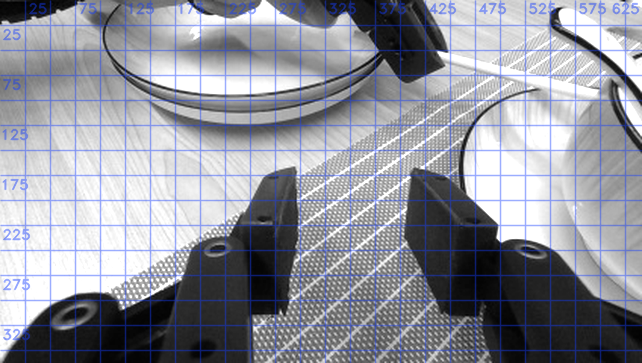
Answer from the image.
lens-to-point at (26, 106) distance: 20.7 centimetres.
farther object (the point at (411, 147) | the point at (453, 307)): The point at (411, 147).
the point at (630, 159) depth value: 9.5 centimetres.
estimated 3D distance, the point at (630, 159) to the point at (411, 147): 10.8 centimetres.
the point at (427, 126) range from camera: 20.8 centimetres.
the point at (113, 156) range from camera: 18.3 centimetres.
